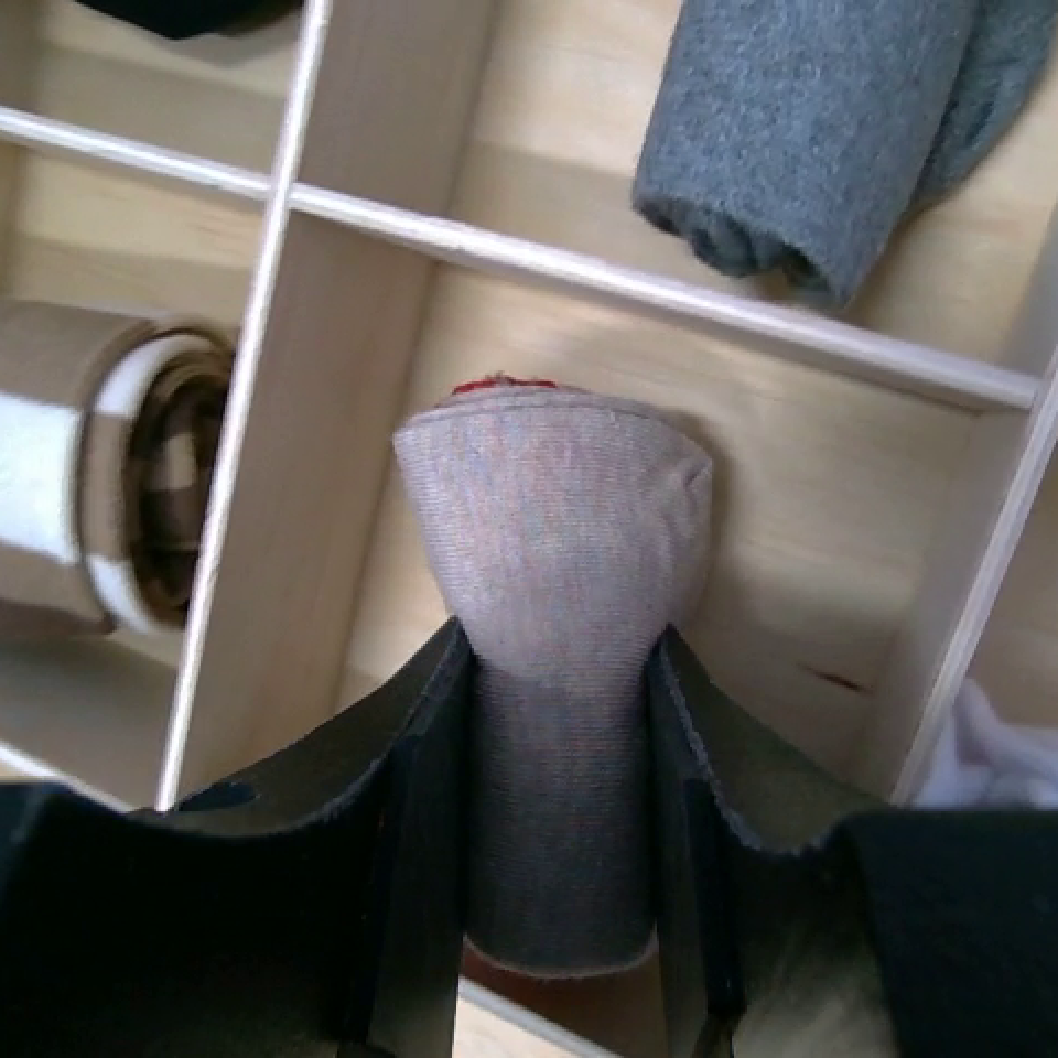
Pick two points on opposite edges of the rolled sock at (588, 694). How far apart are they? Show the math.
Actual span ≈ 8.5 cm
Edges: (543, 382), (629, 966)
Span in pixels = sqrt((629 - 543)^2 + (966 - 382)^2) = 590 px
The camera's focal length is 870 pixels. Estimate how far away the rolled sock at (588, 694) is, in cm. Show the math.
Distance = focal length * actual span / span in pixels = 870 * 8.5 / 590 = 12.5 cm
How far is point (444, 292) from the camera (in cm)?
16.9
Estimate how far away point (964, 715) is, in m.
0.116
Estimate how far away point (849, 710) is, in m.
0.156
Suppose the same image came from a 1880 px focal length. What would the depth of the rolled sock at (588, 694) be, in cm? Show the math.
Distance = focal length * actual span / span in pixels = 1880 * 8.5 / 590 = 27.1 cm
